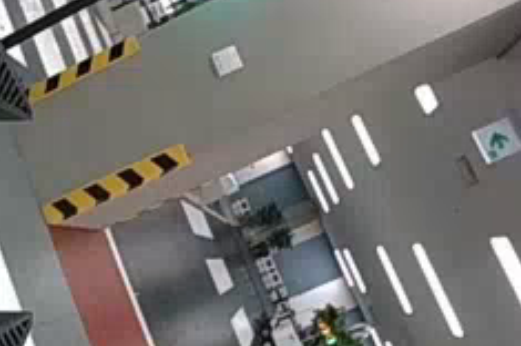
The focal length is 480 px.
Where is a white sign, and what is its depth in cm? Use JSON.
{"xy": [497, 140], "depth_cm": 295.1}
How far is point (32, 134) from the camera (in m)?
2.523
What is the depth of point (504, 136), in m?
2.947
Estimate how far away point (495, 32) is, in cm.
238.6
